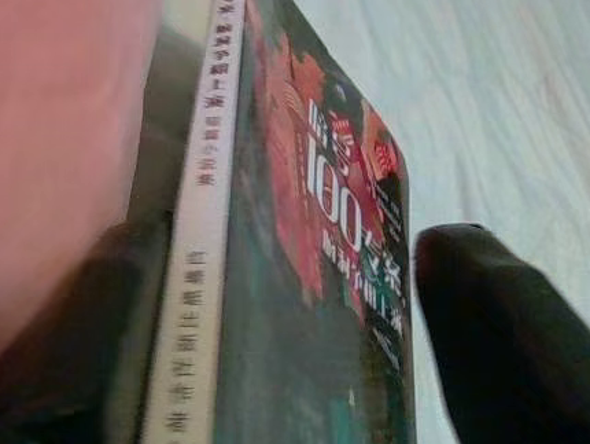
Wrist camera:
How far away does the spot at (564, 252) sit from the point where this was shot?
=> around 34.6 centimeters
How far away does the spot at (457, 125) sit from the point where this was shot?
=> around 31.9 centimeters
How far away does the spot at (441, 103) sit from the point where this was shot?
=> around 31.7 centimeters
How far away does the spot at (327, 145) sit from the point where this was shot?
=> around 16.8 centimeters
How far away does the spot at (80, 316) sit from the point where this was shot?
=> around 7.2 centimeters
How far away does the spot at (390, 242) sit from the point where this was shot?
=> around 19.6 centimeters
